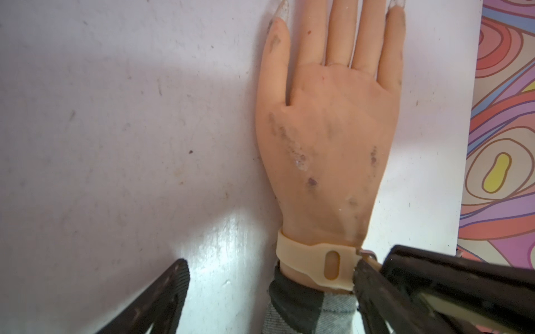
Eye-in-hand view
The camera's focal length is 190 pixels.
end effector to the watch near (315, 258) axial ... 1.4 cm
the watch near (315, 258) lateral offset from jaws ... 2.9 cm to the right
